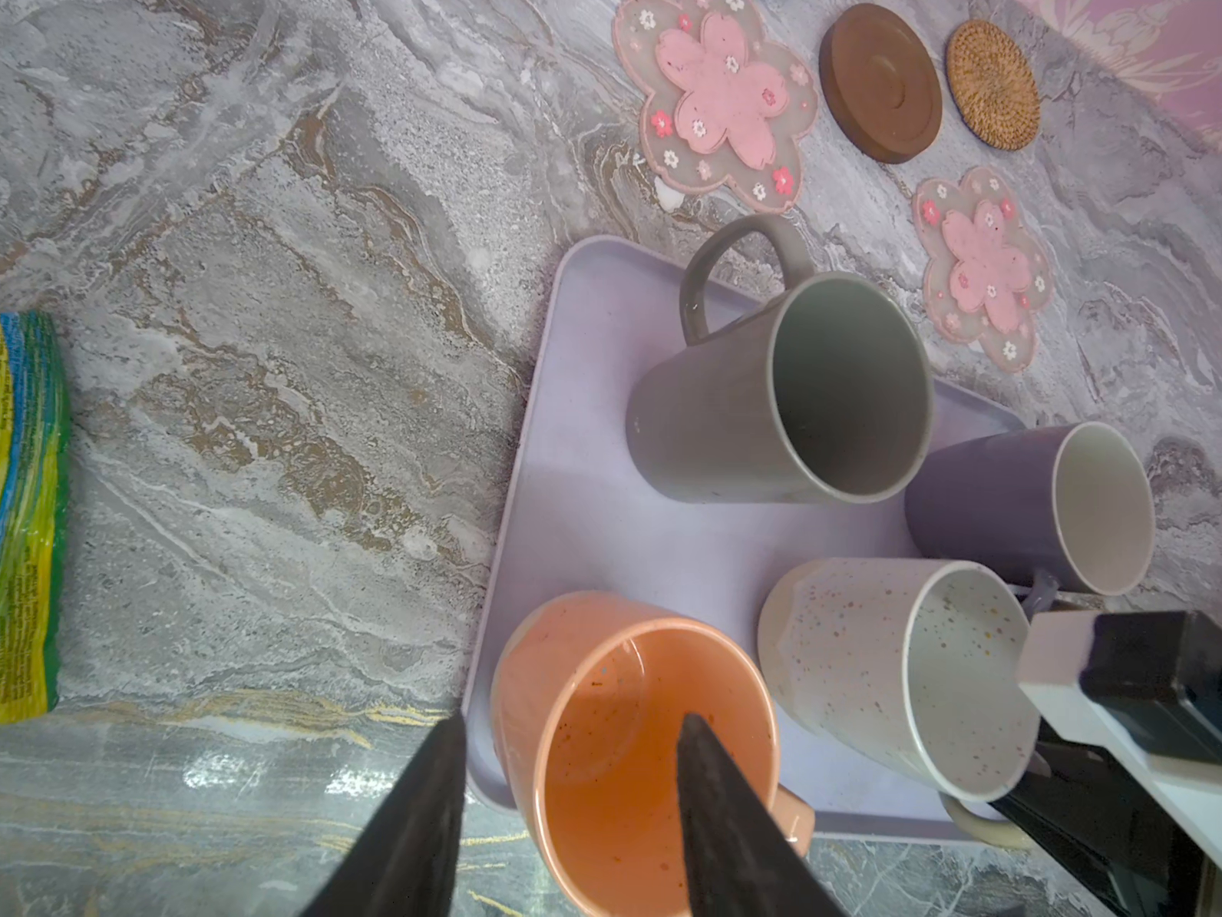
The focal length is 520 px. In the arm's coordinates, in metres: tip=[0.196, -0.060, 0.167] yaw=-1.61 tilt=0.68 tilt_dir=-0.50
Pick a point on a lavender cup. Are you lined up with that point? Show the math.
Lavender cup: at (1022, 507)
Going straight down, the gripper lands at: (451, 610)
Offset right in the picture ≈ 0.288 m
Offset up in the picture ≈ 0.045 m
Picture right, in the arm's axes = (cos(yaw), sin(yaw)) = (cos(-1.61), sin(-1.61)) = (-0.039, -0.999)
Picture up, in the arm's axes = (-sin(yaw), cos(yaw)) = (0.999, -0.039)
Move = offset right · picture right + offset up · picture up = 0.288 · (-0.039, -0.999) + 0.045 · (0.999, -0.039) = (0.034, -0.289) m
Goal = tip + move = (0.196, -0.060) + (0.034, -0.289) = (0.230, -0.349) m
Distance to move = √(0.034² + (-0.289)²) = 0.291 m
Lined up (within 0.02 m)? 0.291 ≥ 0.02, so no
